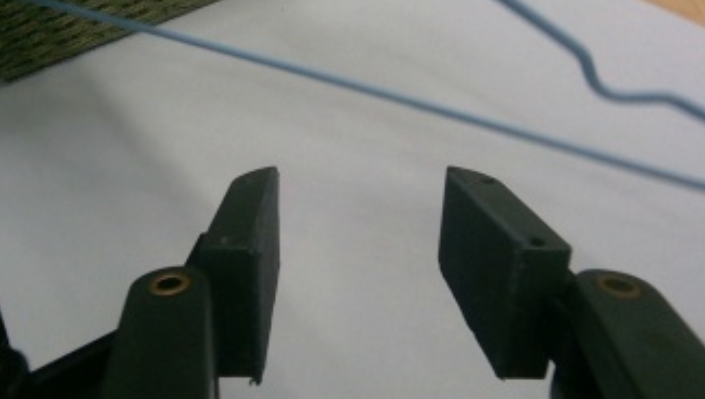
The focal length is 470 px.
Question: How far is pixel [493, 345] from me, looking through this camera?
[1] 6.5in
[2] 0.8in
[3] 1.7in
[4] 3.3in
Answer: 4

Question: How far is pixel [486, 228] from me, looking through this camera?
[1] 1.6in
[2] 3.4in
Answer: 2

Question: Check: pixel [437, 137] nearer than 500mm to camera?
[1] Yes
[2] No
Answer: 1

